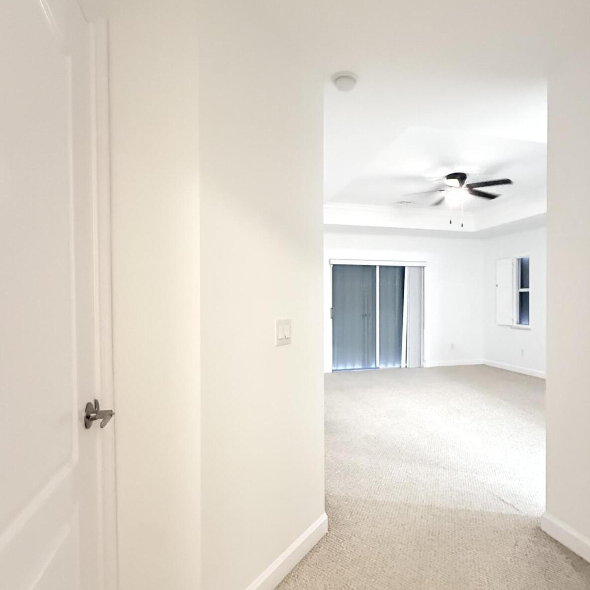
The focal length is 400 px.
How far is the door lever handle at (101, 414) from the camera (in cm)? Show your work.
Endpoints: (83, 413), (115, 413)
Actual size ≈ 8.5 cm
Size in pixels = 115 - 83 = 32 px
Depth = focal length × actual size / size in pixels = 400 × 8.5 / 32 = 106.2 cm
